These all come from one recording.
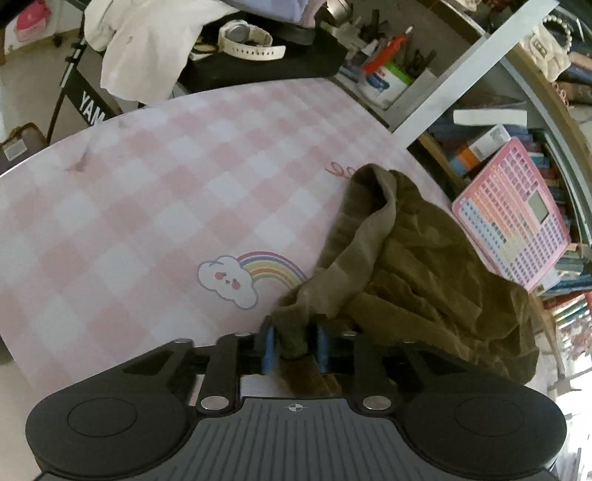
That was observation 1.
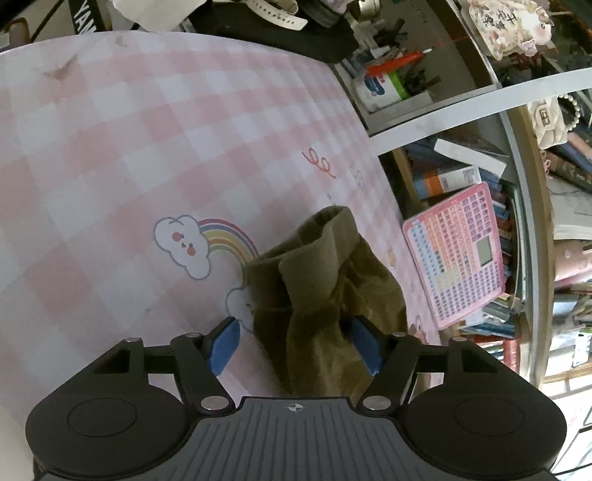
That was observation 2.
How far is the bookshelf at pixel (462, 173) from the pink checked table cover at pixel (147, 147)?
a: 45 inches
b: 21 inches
b
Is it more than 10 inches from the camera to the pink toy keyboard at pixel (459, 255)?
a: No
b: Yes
b
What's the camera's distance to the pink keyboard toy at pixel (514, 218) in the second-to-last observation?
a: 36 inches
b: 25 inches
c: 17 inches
c
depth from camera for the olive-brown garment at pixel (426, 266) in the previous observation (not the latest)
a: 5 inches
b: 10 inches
b
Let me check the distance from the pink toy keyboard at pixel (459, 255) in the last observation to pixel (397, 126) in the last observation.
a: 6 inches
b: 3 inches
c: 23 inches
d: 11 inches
d
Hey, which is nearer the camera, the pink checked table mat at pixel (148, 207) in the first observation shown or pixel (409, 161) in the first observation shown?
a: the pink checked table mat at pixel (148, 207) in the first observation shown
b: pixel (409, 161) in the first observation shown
a
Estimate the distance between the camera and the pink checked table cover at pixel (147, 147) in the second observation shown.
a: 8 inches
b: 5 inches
b
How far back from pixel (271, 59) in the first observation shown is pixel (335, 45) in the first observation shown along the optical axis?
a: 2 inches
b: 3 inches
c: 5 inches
c
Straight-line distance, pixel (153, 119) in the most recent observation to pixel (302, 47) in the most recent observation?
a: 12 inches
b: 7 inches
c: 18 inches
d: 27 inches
a
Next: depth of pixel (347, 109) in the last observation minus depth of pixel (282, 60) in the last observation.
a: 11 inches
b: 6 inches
b
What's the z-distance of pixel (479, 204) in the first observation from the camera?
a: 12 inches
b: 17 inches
b
